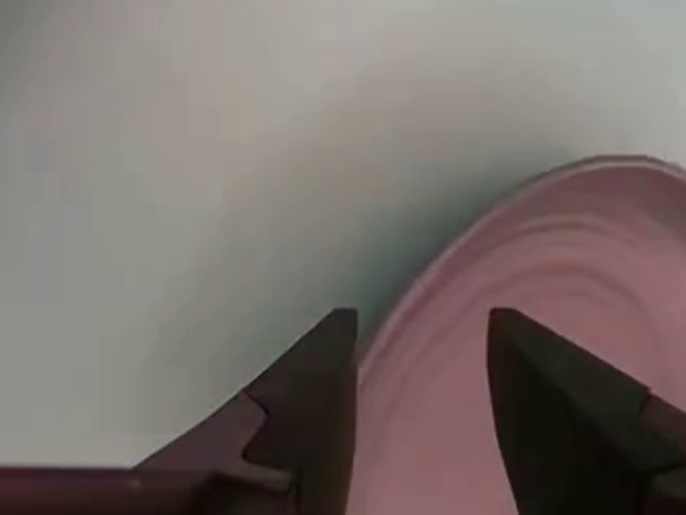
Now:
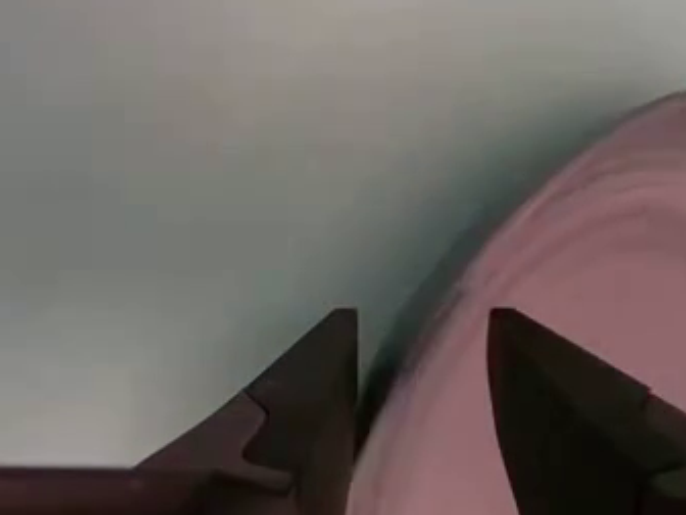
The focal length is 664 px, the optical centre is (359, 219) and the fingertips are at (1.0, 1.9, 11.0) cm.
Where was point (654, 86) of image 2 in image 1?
[551, 154]
